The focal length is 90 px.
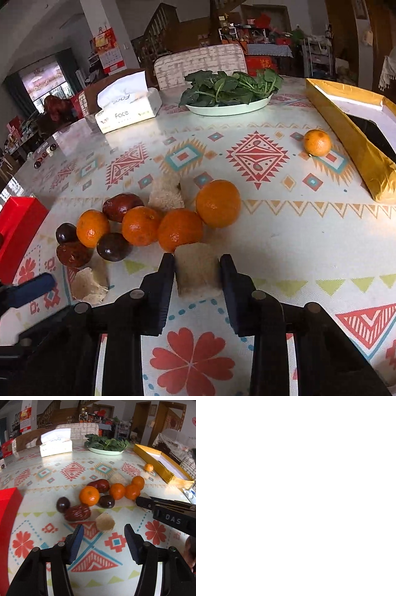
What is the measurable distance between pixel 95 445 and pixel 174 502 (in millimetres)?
338

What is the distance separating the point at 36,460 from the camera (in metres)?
0.30

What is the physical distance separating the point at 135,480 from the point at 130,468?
0.12 meters

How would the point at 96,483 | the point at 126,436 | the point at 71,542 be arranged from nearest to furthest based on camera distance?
the point at 71,542
the point at 96,483
the point at 126,436

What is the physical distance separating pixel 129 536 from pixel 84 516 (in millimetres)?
76

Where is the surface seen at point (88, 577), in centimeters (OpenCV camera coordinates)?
(-1.5, 10.6, 9.1)

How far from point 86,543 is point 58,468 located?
9.13 inches

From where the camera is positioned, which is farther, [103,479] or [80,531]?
[103,479]

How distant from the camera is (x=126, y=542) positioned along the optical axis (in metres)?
0.13

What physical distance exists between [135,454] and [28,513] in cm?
48.3

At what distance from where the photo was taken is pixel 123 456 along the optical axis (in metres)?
0.36

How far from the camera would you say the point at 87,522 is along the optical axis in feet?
0.49

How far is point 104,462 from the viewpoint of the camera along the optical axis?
30.2 centimetres

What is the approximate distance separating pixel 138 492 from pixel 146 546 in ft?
0.42

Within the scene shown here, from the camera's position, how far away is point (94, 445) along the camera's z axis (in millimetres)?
334

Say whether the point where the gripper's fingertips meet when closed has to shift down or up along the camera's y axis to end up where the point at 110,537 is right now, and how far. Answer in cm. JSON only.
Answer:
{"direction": "down", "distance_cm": 2.2}

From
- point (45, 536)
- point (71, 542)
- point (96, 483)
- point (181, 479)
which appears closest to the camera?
point (71, 542)

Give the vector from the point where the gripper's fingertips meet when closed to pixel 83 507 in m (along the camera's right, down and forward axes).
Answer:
(-0.031, -0.026, 0.012)

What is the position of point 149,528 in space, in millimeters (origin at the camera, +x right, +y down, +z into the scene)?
(96, 57, 146)

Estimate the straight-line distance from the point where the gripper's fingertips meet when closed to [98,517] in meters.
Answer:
0.01

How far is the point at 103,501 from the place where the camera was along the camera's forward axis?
0.16 m

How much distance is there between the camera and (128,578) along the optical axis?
0.293ft

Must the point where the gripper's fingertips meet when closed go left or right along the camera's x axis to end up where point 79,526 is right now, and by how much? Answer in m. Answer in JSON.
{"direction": "left", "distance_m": 0.031}

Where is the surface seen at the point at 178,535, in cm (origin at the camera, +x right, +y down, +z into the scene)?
(17.7, 8.0, 13.3)

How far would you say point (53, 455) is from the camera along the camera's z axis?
0.33 meters

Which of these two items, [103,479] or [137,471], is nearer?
[103,479]
